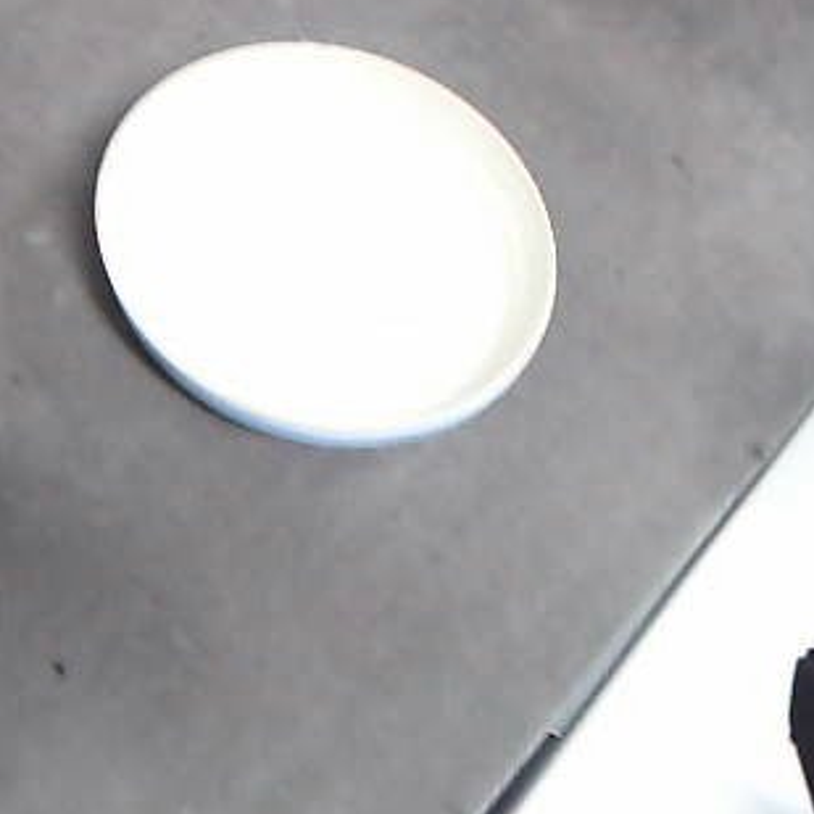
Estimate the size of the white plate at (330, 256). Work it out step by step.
Real size ≈ 20.0 cm
Edge pixels: (101, 243), (551, 243)
Apparent size = 551 - 101 = 450 px
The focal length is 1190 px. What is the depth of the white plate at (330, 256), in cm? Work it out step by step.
Distance from the camera = focal length × real size / apparent size = 1190 × 20.0 / 450 = 52.9 cm
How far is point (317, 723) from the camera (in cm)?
45.9
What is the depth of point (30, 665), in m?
0.45
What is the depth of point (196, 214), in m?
0.53
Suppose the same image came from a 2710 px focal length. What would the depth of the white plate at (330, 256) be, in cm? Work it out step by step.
Distance from the camera = focal length × real size / apparent size = 2710 × 20.0 / 450 = 120.4 cm
